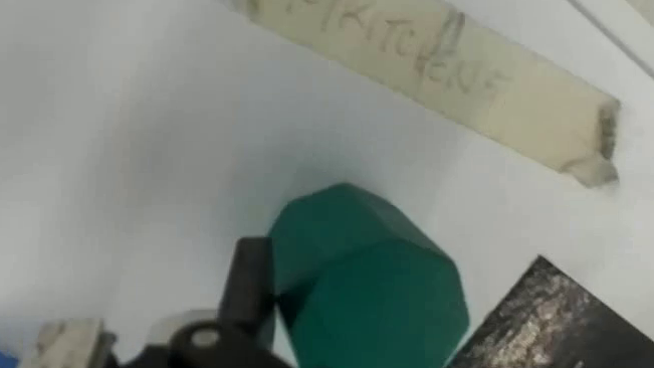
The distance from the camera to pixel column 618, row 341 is 225 mm.
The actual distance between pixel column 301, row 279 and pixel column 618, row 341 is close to 123 mm.
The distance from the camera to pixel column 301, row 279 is 153 mm.
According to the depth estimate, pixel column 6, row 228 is 173 mm from the camera.
